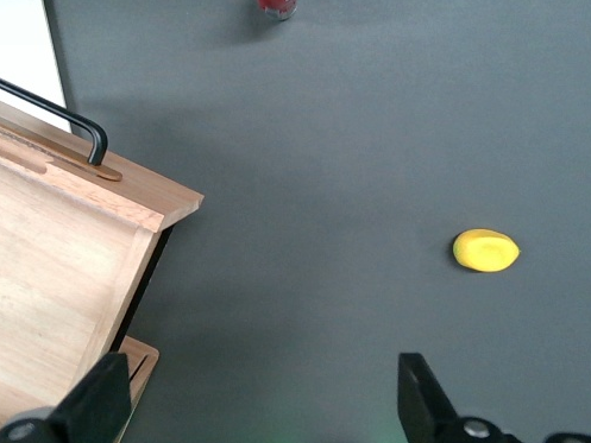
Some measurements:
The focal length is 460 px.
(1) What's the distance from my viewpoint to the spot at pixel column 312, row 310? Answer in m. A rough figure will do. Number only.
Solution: 0.67
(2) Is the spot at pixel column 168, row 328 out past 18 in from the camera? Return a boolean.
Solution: True
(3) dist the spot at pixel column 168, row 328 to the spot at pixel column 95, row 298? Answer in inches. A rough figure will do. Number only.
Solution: 10
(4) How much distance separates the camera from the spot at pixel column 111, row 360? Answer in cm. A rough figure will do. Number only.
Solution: 13
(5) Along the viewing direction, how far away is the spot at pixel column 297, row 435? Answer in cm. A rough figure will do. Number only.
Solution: 71
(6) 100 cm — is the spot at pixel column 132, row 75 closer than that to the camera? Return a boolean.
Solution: True
